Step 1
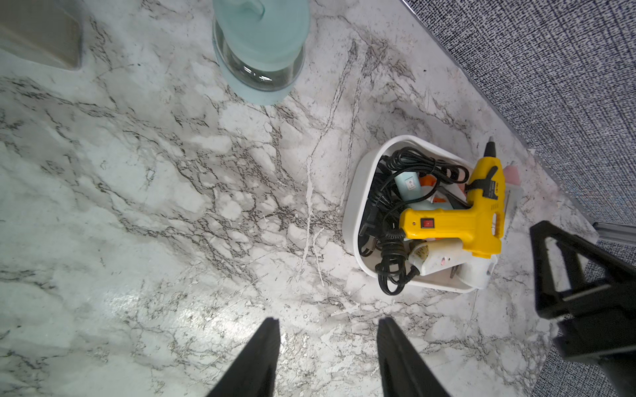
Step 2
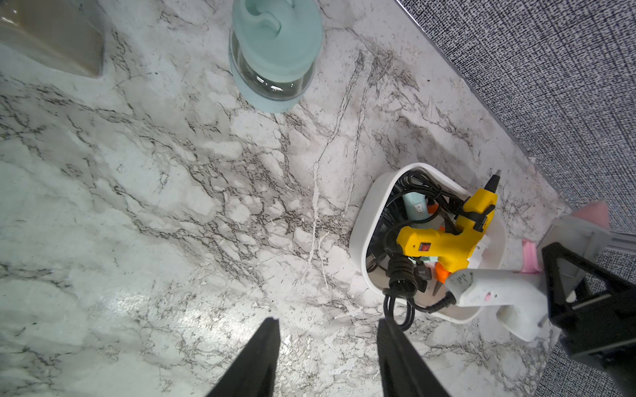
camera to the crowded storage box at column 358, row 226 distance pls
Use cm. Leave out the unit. 30.5
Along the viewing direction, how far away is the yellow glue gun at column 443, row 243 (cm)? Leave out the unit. 25.5
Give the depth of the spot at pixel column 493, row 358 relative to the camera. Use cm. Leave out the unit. 47.1
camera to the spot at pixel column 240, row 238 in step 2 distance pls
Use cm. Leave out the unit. 27.2
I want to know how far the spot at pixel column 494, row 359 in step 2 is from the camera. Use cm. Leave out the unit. 47.2
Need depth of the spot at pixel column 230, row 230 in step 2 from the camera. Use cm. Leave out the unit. 26.7
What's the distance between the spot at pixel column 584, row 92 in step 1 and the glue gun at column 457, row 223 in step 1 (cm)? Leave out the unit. 31.1
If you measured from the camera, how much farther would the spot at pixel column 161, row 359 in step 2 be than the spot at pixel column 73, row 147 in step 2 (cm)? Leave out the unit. 4.7
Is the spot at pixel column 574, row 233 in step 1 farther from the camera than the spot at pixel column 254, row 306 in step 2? Yep
